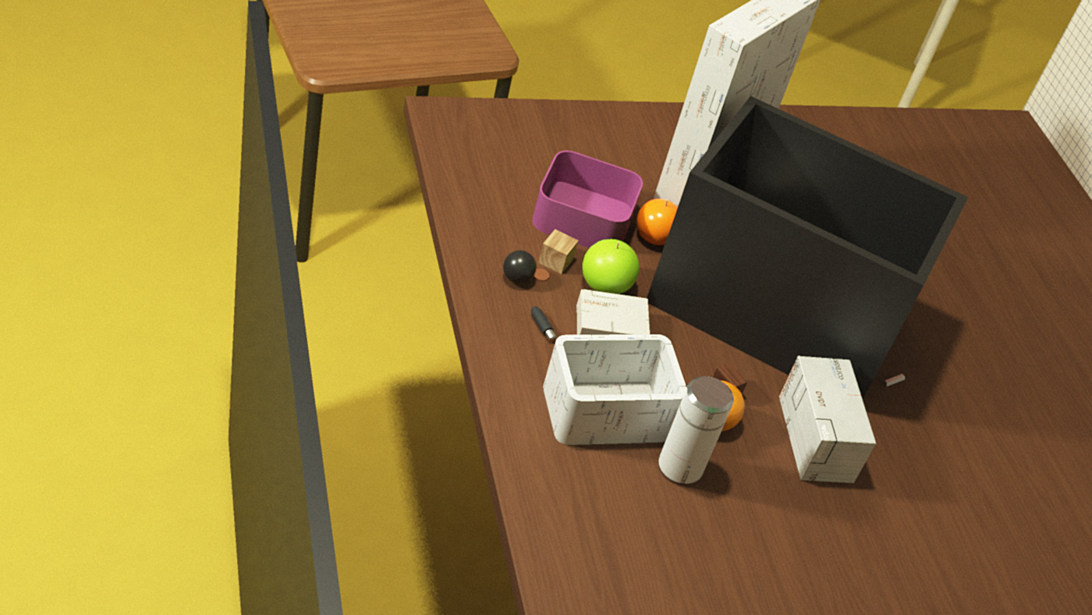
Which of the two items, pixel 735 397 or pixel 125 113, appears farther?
pixel 125 113

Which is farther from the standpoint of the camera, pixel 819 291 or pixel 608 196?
pixel 608 196

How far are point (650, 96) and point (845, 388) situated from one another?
1959 millimetres

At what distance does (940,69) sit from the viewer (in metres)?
3.843

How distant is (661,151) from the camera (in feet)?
6.621

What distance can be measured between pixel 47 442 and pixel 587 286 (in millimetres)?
1142

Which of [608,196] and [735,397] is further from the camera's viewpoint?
[608,196]

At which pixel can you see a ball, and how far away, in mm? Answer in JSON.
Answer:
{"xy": [519, 267], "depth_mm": 1733}

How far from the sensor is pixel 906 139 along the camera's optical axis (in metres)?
2.162

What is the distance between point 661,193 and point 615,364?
0.333 m

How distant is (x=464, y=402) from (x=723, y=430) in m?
1.084

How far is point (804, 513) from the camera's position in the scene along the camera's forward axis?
158.5 cm

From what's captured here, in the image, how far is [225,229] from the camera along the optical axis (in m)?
2.857

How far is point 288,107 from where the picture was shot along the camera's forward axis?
10.430ft

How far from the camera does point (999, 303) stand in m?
1.921

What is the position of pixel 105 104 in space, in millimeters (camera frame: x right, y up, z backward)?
(-980, 452, -3065)

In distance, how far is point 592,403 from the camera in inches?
60.74

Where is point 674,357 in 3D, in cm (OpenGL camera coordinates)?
(15.0, -5.8, -161.2)
